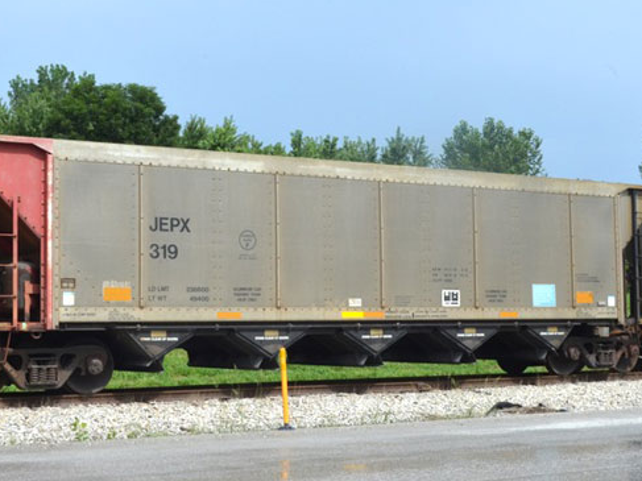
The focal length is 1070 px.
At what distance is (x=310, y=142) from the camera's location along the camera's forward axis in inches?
2654

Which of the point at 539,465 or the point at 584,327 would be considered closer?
the point at 539,465

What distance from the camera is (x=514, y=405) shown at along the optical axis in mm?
14762

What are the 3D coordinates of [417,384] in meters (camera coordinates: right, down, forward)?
(1.61, 2.41, 17.98)

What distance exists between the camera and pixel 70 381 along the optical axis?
15.7 meters

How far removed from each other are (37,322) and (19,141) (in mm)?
2599

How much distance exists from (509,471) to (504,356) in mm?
12463

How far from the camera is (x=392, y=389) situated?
17.8 metres

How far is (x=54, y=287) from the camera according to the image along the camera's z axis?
49.5 feet

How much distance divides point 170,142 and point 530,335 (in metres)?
33.9

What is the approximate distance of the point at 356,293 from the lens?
17.6m

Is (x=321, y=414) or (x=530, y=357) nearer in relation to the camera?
(x=321, y=414)

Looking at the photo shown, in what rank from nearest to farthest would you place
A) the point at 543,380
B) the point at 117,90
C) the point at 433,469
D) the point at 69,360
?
the point at 433,469, the point at 69,360, the point at 543,380, the point at 117,90

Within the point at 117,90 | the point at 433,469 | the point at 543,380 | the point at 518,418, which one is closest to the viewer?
the point at 433,469

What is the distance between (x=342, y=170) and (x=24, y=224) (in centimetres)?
540

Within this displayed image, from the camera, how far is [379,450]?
9.84 metres

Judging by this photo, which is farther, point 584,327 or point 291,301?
point 584,327

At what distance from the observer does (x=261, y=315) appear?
16.7 meters

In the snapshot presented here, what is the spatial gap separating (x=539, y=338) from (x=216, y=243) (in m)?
6.75

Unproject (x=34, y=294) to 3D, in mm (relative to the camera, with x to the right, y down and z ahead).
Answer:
(-4128, 781, 15254)

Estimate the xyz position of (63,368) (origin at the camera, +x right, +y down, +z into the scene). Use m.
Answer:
(-3.79, 1.89, 15.59)

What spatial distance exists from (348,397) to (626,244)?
8220mm

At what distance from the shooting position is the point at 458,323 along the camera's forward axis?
61.7ft
